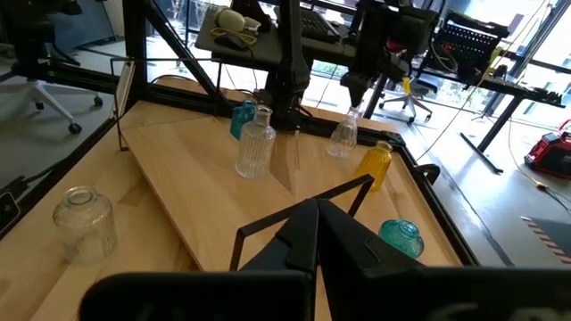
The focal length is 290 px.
In terms of distance to the camera, between the surface at (x=481, y=235) and the surface at (x=310, y=13) the larger belongs to the surface at (x=481, y=235).
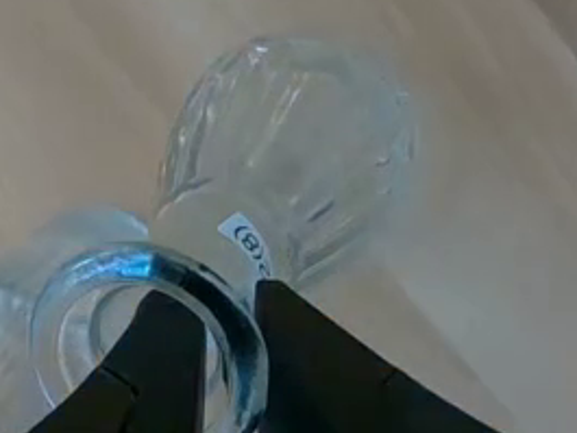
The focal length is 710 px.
In terms of distance to the camera, between the surface at (x=207, y=288) and the surface at (x=493, y=264) the larger belongs to the surface at (x=493, y=264).
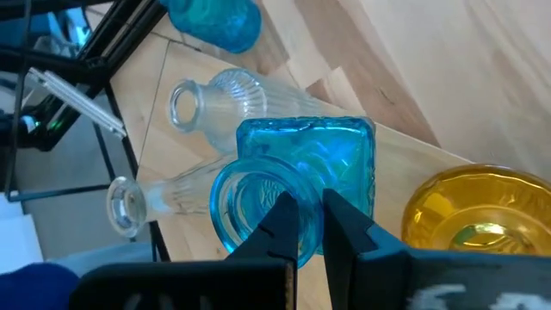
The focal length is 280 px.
In terms of distance to the camera, between the surface at (x=90, y=154) and the surface at (x=510, y=142) the larger belongs to the surface at (x=90, y=154).
